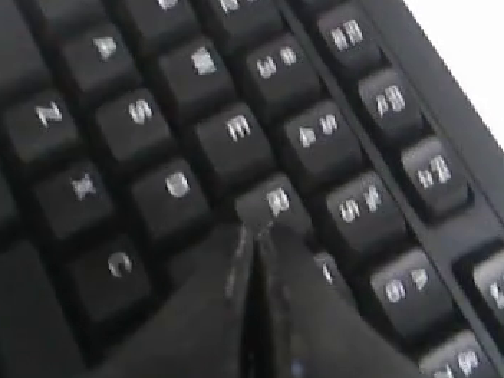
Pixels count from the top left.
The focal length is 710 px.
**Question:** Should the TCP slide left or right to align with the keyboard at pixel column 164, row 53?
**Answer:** Left

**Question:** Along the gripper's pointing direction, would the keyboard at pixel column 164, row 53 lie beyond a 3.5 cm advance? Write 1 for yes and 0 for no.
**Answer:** 1

